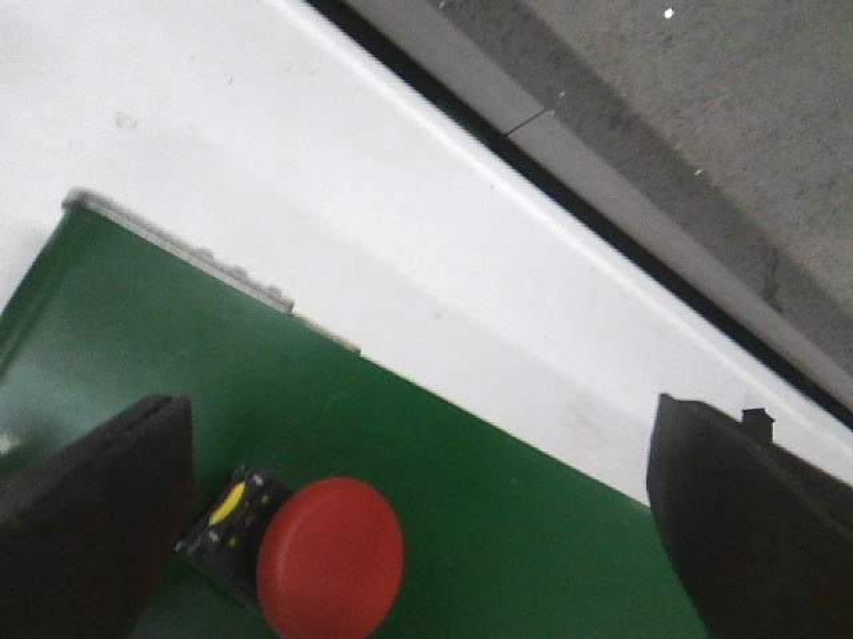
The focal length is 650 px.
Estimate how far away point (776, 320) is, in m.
0.48
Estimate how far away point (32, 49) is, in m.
0.27
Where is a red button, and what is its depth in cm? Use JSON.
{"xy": [329, 559], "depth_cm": 15.8}
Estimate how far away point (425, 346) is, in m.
0.35
